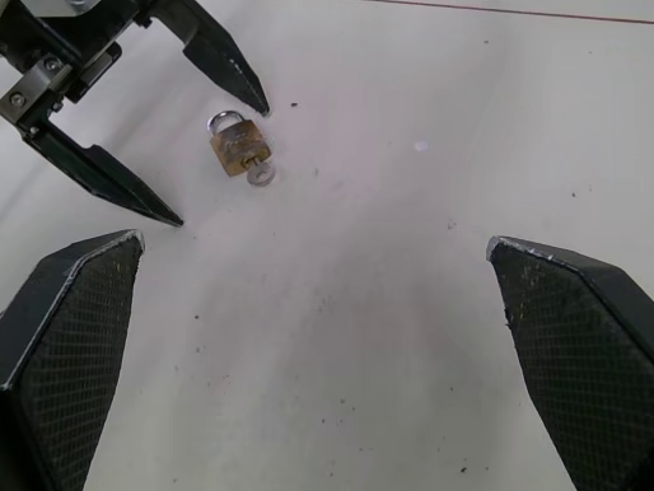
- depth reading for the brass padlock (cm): 22.5
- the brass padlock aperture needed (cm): 2.2
